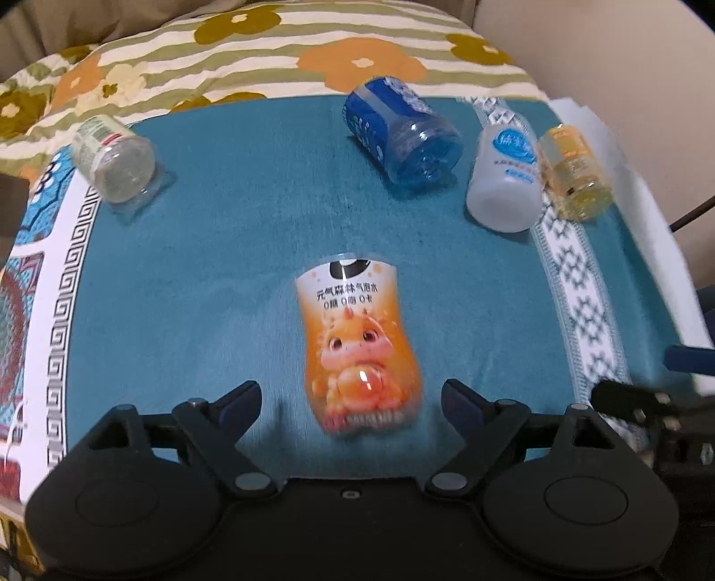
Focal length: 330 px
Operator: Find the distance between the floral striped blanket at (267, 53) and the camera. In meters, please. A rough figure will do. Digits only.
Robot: 0.61
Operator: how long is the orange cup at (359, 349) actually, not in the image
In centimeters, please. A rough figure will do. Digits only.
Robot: 8
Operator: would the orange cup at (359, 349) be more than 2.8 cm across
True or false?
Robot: true
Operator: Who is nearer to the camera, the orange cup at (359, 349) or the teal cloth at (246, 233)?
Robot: orange cup
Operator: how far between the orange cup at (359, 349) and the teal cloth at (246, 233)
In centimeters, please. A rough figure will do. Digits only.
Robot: 14
